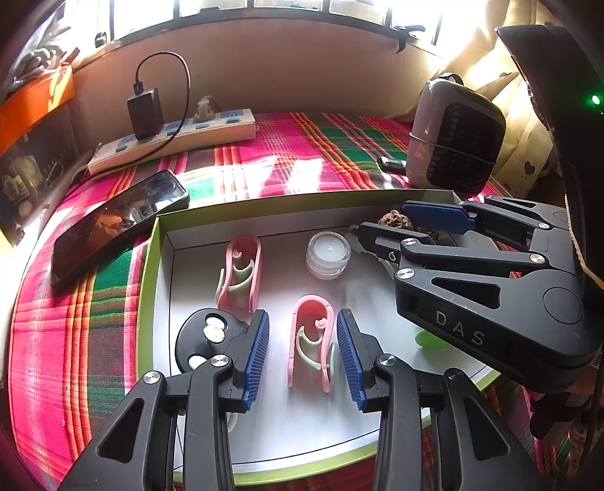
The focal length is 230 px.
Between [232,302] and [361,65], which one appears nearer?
[232,302]

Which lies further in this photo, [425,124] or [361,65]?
[361,65]

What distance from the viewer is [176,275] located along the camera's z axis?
0.140 meters

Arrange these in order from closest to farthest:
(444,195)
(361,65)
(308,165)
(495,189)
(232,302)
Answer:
(232,302), (444,195), (308,165), (495,189), (361,65)

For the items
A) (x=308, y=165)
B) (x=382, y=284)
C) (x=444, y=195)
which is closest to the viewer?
(x=382, y=284)

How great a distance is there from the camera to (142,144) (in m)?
0.228

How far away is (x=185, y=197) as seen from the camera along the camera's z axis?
180mm

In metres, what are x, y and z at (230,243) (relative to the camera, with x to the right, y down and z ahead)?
(-0.044, -0.008, 0.139)

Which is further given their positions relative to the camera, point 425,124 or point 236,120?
point 236,120

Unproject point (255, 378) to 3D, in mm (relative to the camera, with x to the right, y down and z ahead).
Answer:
(-18, 48, 82)

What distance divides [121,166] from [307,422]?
350 millimetres

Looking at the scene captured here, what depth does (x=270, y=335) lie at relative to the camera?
12.4 centimetres

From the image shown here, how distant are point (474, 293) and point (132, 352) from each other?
0.575 feet

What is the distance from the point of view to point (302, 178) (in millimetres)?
222

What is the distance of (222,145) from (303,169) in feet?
0.396

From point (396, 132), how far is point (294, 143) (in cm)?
22.1

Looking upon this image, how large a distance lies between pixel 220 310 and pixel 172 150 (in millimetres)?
248

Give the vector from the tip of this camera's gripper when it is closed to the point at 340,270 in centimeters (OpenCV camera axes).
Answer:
(2.4, -2.6, 1.4)

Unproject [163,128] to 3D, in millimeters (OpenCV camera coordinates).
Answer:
(-203, -187, 258)

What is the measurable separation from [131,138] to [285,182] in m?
0.264

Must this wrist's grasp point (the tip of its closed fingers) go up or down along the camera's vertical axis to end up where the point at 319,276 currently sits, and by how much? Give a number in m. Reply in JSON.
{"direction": "up", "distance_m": 0.022}

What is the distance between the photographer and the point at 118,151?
0.218m

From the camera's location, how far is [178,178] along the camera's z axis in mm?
215

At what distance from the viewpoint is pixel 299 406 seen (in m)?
0.101

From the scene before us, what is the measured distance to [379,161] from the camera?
0.262m

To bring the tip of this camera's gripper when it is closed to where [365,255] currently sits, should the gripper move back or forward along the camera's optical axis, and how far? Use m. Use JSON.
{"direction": "forward", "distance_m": 0.034}

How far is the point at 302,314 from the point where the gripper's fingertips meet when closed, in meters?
0.012
